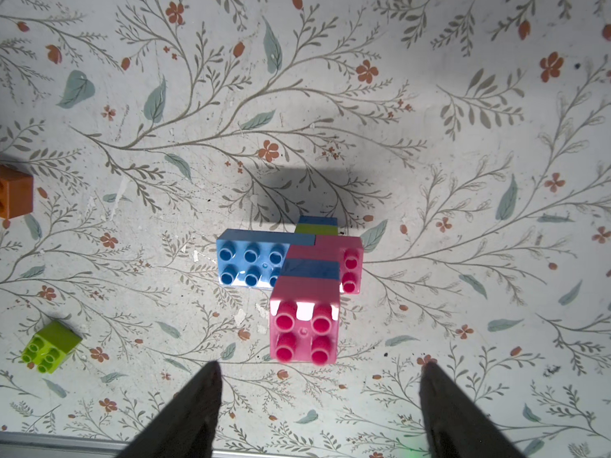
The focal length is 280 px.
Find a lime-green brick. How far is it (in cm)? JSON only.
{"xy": [50, 348], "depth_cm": 25.5}
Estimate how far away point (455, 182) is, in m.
0.22
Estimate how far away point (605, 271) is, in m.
0.24
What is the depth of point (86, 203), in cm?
23.4
